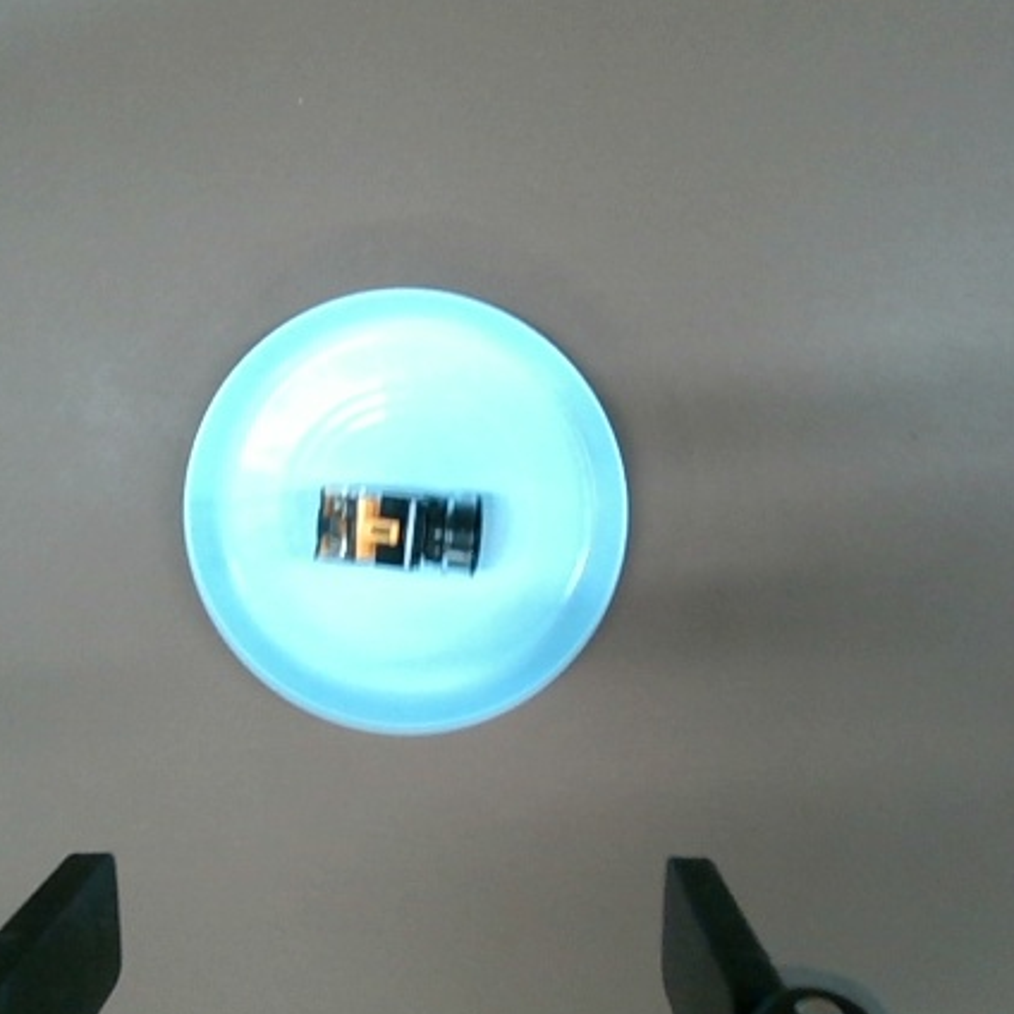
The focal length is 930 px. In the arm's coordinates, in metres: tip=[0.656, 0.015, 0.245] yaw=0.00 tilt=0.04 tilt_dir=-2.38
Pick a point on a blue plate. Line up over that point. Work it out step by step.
Blue plate: pixel (407, 391)
Going straight down, the gripper lands at: (441, 637)
Gap right in the image ≈ -0.011 m
Gap up in the image ≈ 0.107 m
Image right, in the arm's axes = (cos(yaw), sin(yaw)) = (cos(0.00), sin(0.00)) = (1.000, 0.000)
Image up, in the arm's axes = (-sin(yaw), cos(yaw)) = (0.000, 1.000)
Move = gap right × image right + gap up × image up = -0.011 × (1.000, 0.000) + 0.107 × (0.000, 1.000) = (-0.011, 0.107) m
Target = tip + move = (0.656, 0.015) + (-0.011, 0.107) = (0.645, 0.122) m
Distance to move = √((-0.011)² + 0.107²) = 0.108 m
Already lined up (within 0.02 m)? 0.108 ≥ 0.02, so no
